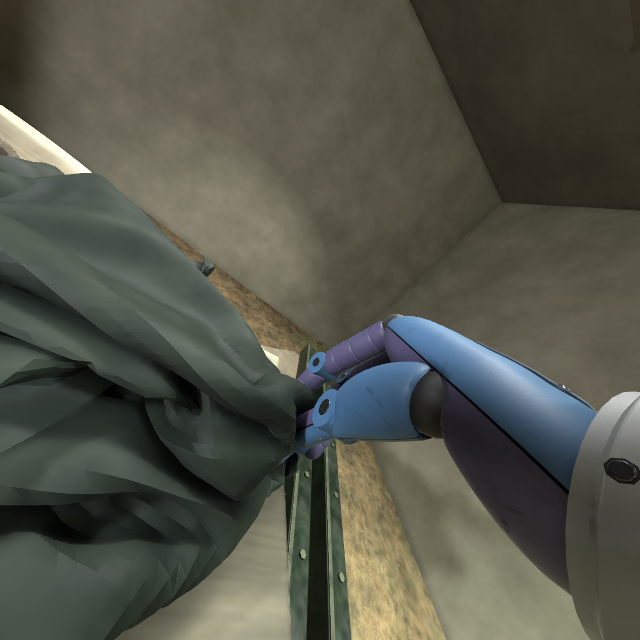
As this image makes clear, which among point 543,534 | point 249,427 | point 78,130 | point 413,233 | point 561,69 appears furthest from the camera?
point 413,233

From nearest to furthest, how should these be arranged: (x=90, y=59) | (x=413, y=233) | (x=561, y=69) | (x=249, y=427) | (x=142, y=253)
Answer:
(x=249, y=427), (x=142, y=253), (x=561, y=69), (x=90, y=59), (x=413, y=233)

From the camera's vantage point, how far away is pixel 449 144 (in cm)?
239.2

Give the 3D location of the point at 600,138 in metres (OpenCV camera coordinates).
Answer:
(1.859, -1.203, 1.593)

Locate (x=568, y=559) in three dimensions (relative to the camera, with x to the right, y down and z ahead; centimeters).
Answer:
(4.5, 4.3, 4.4)

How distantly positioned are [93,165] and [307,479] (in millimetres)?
2864

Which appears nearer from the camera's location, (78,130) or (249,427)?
(249,427)

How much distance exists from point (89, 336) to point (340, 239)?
2.729 meters

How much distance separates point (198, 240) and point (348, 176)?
161.8 cm

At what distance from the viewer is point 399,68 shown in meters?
2.051

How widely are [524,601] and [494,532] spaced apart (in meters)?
0.249

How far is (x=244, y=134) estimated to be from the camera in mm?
2077

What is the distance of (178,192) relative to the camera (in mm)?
2189

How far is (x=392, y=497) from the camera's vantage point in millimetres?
1807

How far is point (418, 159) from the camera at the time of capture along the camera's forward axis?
2.407m

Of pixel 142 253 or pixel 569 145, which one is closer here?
pixel 142 253

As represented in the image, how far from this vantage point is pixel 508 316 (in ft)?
6.458

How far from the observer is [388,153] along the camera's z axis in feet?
7.663

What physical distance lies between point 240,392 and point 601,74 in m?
2.507

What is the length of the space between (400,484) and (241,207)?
9.044ft

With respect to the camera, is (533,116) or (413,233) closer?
(533,116)

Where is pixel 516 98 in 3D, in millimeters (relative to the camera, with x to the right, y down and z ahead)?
(1478, -1666, 1808)

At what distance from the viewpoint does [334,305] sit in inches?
118.84
